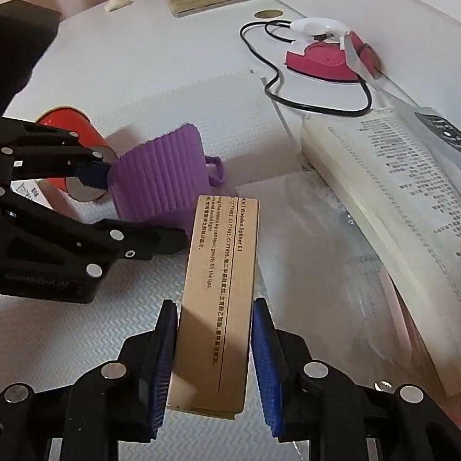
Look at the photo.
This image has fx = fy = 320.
**Let me know whether the tan cardboard box exceeds 1 cm in width.**
yes

**Camera-to-tan cardboard box range? Answer in cm. A rough figure will do.**
12 cm

